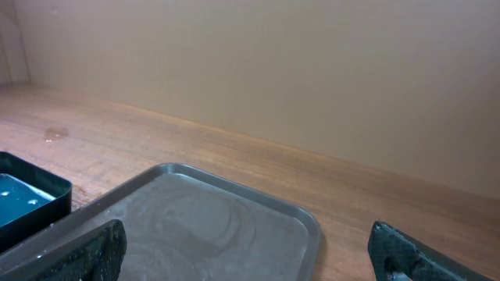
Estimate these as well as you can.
**Question:** Sideways move to line up with the tray at (212, 231), please. No need to be exact.
**Answer:** 49 mm to the left

**Question:** how far in front of the tool tip is the tray at (212, 231), along the approach
No need to be exact.
**Answer:** roughly 189 mm

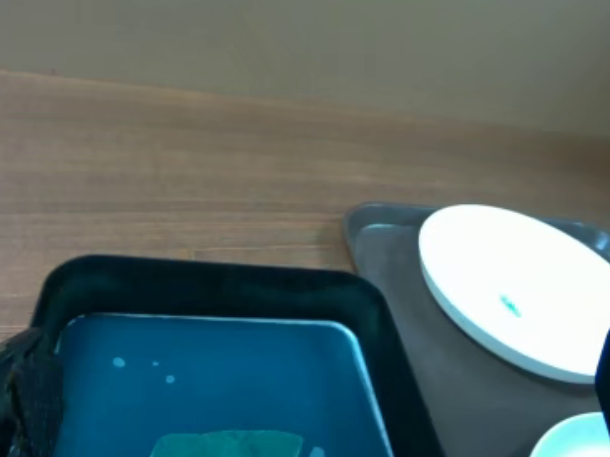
**Question:** Sideways move to line up with the tray at (497, 404), please. No need to be exact.
**Answer:** 102 mm to the right

**Question:** how far in front of the tool tip is the tray at (497, 404), along the approach
No need to be exact.
**Answer:** roughly 158 mm

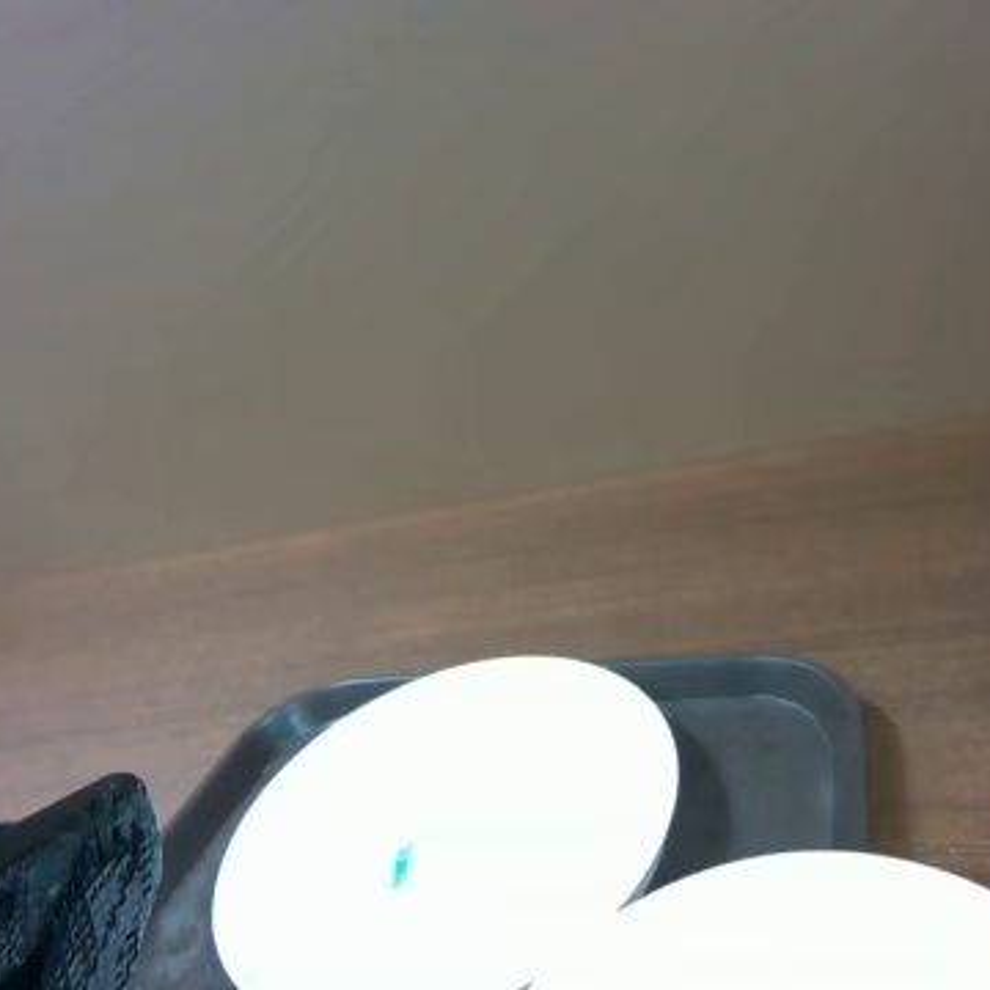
**Question:** Sideways move to line up with the tray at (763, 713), please. No need to be exact.
**Answer:** 73 mm to the right

**Question:** how far in front of the tool tip is the tray, along the approach
No need to be exact.
**Answer:** roughly 233 mm

